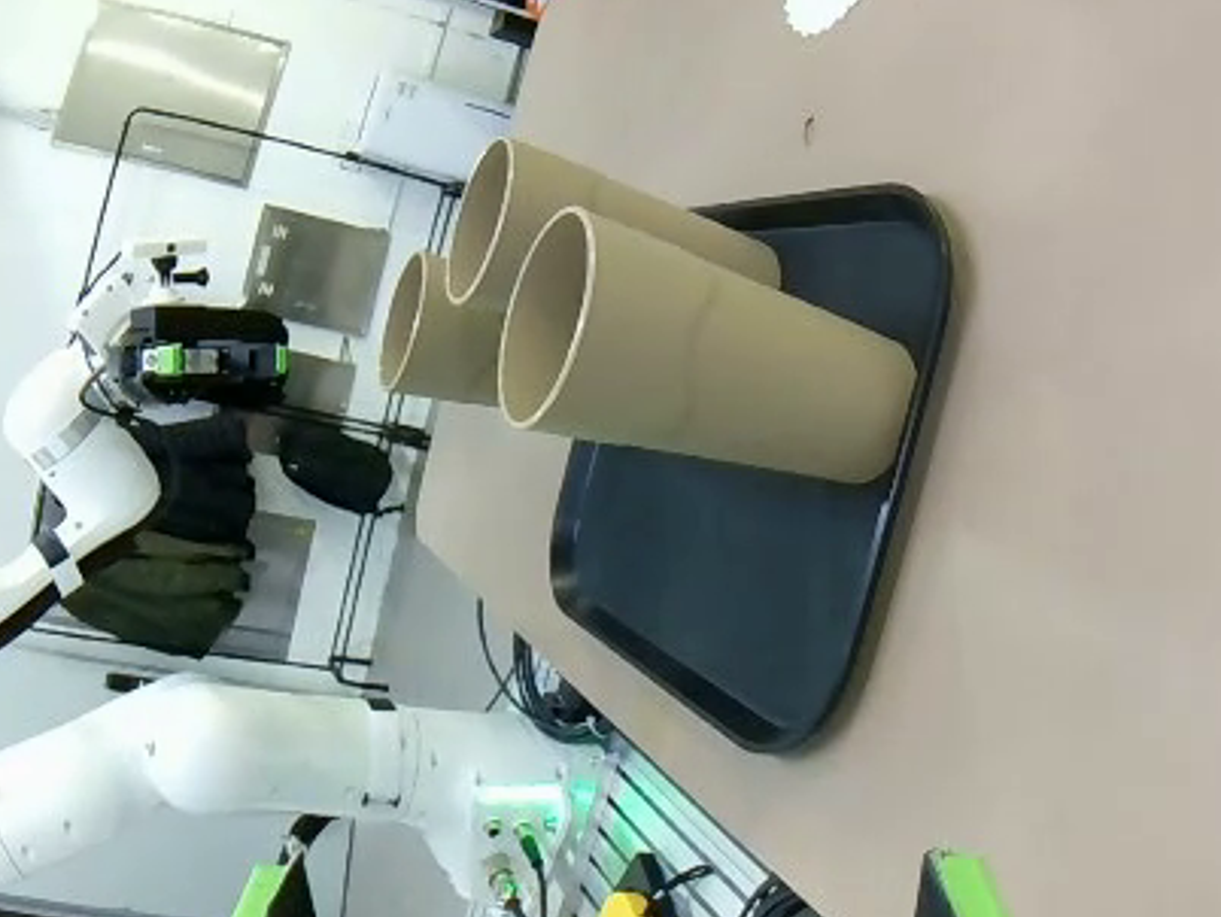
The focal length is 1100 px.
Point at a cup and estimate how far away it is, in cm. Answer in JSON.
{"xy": [639, 344], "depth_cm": 37.7}
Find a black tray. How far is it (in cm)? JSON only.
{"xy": [721, 575], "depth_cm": 56.1}
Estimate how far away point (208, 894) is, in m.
4.374
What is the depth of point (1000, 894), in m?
0.355
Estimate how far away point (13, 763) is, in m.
0.830
